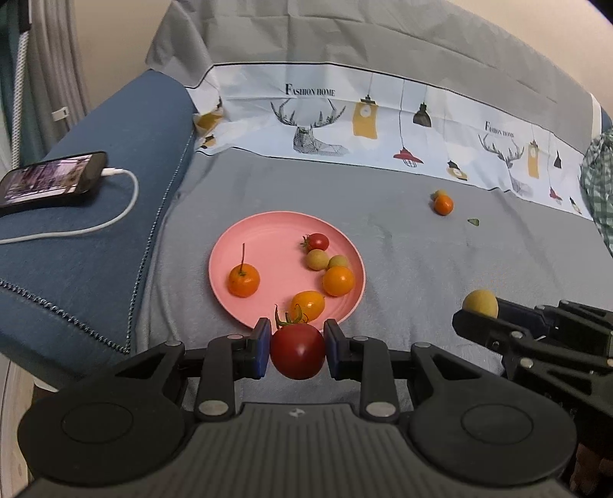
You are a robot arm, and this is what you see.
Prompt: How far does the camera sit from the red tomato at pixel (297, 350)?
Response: ~126 mm

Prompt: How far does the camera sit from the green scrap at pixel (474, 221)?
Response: ~507 mm

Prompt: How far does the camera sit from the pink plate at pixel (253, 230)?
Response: ~406 mm

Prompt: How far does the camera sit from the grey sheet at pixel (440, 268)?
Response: ~417 mm

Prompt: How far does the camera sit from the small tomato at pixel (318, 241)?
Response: ~392 mm

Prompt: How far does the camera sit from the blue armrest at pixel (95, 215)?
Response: ~225 mm

